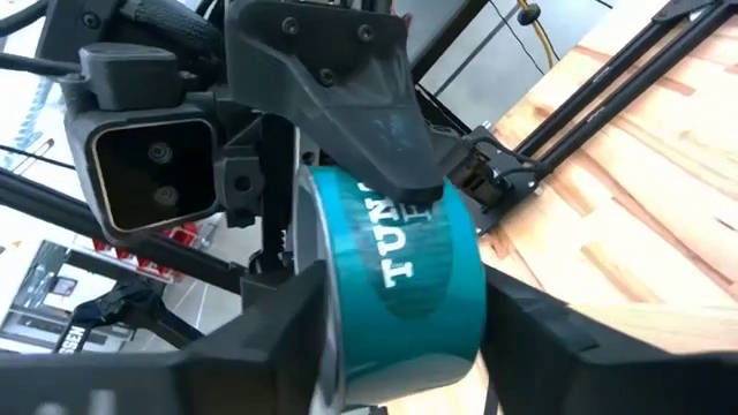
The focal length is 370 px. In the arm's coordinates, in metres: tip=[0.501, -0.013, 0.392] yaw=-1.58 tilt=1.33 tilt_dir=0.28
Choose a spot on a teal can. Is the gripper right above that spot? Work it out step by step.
Teal can: at (398, 249)
Where the gripper would land: below the image
Error right in the image ≈ 0.017 m
Error up in the image ≈ -0.014 m (measured in the arm's xy plane; from this camera angle, the point appears above the landing spot)
Image right, in the arm's axes = (cos(yaw), sin(yaw)) = (cos(-1.58), sin(-1.58)) = (-0.009, -1.000)
Image up, in the arm's axes = (-sin(yaw), cos(yaw)) = (1.000, -0.009)
Move = error right · image right + error up · image up = 0.017 · (-0.009, -1.000) + (-0.014) · (1.000, -0.009) = (-0.014, -0.017) m
Goal = tip + move = (0.501, -0.013) + (-0.014, -0.017) = (0.487, -0.030) m
Distance to move = √((-0.014)² + (-0.017)²) = 0.022 m
Lined up (within 0.02 m)? 0.022 ≥ 0.02, so no
